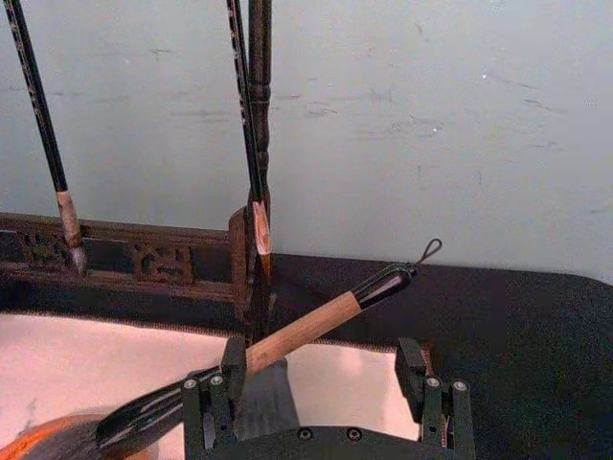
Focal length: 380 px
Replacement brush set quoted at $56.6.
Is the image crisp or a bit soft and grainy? A bit soft and grainy
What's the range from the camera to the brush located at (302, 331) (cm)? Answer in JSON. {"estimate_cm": 19.9}
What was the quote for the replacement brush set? The replacement brush set was quoted at $56.6.
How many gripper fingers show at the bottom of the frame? Two gripper fingers are visible.
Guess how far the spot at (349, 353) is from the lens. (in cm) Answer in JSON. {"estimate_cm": 30.8}
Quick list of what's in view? There are hanging brushes, a dark carved wooden stand, a thick brush with a wood-coloured grip, a pale mat, a dark table, a plain wall and the black gripper.
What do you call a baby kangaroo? A joey
